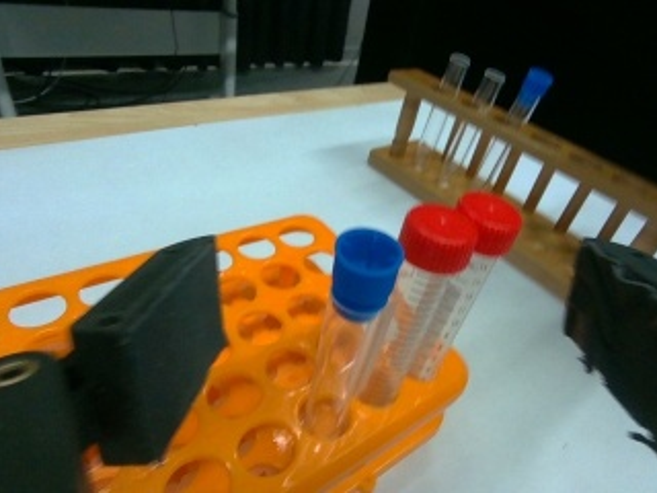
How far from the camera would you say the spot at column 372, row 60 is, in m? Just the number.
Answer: 1.511
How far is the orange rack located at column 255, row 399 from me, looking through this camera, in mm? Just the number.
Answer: 157
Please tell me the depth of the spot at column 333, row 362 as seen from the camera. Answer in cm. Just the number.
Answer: 12.3
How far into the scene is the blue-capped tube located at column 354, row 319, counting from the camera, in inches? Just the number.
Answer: 4.2
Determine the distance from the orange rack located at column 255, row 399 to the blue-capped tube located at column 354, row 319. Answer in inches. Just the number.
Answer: 2.7
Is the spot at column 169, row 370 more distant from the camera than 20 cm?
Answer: nope
